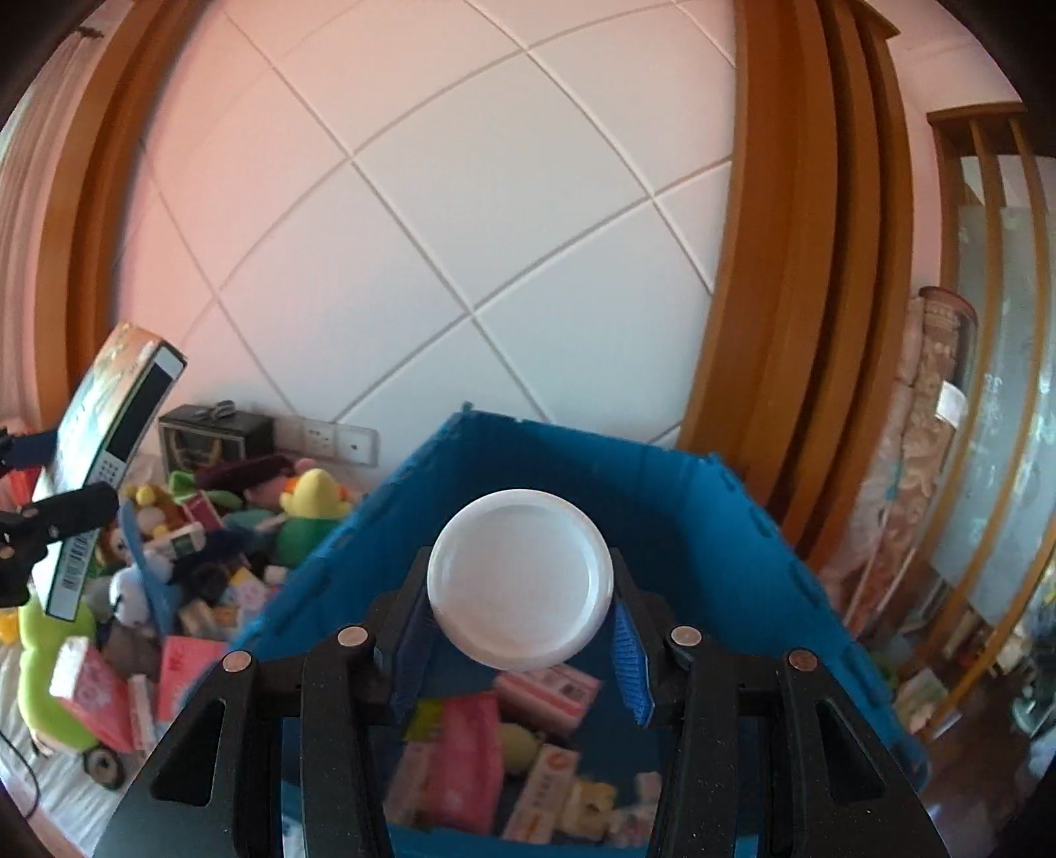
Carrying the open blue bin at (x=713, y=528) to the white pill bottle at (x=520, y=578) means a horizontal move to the left in the frame.
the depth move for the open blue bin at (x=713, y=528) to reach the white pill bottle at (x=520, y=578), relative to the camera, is closer
